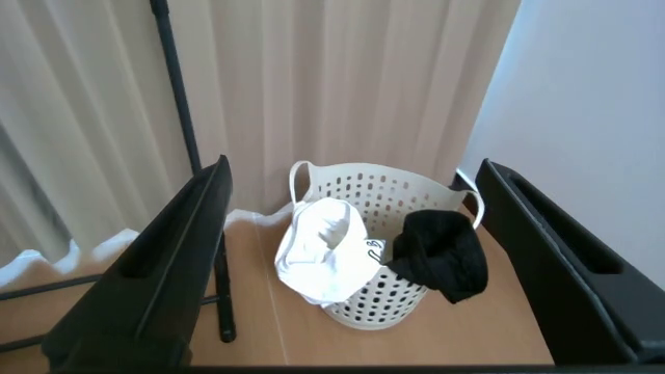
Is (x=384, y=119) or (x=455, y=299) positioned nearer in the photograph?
(x=455, y=299)

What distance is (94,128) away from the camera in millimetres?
835

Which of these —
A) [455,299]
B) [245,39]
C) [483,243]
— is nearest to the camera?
[455,299]

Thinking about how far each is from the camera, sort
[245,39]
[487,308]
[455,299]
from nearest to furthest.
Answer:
[455,299], [245,39], [487,308]

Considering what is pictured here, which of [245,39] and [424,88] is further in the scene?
[424,88]

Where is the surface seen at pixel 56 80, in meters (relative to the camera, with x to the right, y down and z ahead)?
(-0.649, -0.255, 0.782)

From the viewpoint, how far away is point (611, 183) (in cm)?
85.6

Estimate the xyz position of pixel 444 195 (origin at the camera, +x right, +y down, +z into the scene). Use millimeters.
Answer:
(304, 19, 913)

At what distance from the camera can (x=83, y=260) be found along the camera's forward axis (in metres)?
1.052

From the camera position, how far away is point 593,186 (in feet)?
2.946

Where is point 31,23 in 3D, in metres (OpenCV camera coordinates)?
(-0.634, -0.349, 0.700)

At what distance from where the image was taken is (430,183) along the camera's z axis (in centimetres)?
94.5

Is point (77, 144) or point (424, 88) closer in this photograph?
point (77, 144)

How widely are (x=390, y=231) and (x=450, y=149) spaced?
0.446 m

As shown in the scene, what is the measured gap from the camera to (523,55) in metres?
1.030

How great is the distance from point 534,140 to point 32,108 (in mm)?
1353

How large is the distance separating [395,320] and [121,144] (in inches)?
34.03

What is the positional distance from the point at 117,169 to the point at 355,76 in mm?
718

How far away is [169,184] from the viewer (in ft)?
3.532

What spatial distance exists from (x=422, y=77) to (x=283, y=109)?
452 mm

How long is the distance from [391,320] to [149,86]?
871 mm

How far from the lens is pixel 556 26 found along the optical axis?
92.3 centimetres

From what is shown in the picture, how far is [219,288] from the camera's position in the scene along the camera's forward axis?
97.9 centimetres
